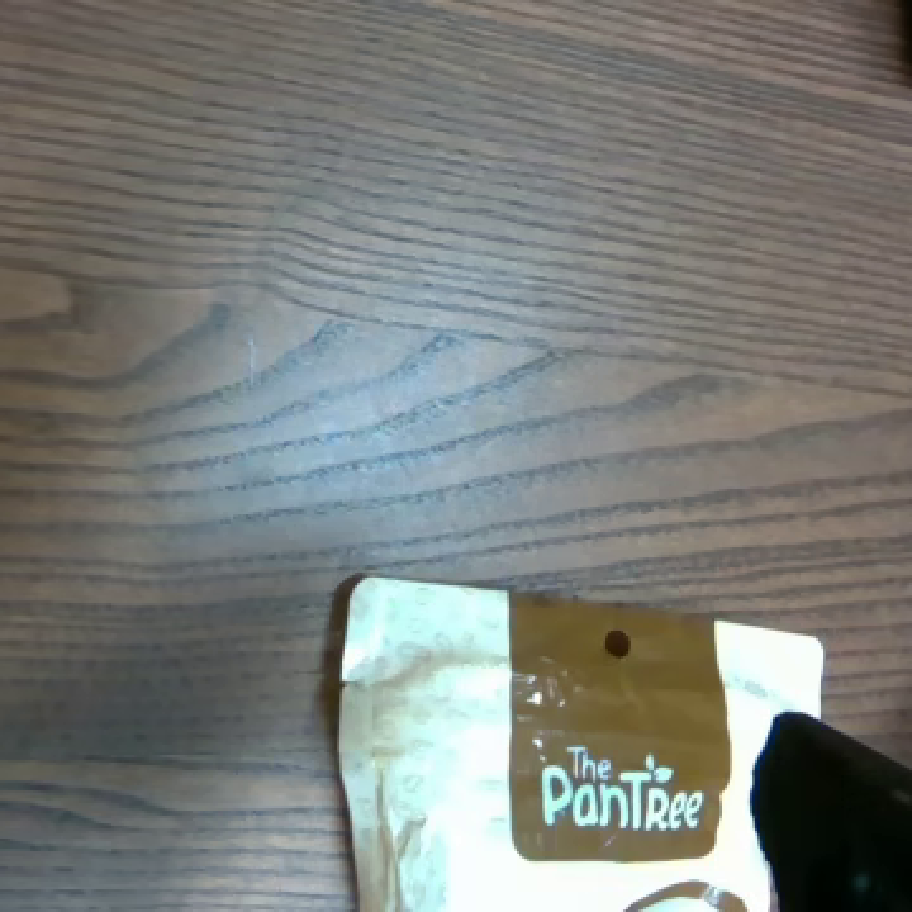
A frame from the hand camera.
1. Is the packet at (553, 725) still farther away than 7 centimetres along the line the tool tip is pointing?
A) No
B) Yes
B)
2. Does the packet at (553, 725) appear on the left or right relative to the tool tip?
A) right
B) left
A)
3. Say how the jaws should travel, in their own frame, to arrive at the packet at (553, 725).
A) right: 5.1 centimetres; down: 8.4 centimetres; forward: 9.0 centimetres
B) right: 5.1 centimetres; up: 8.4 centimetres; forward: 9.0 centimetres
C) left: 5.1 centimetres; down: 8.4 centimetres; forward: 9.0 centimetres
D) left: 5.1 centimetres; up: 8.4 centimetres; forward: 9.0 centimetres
A)
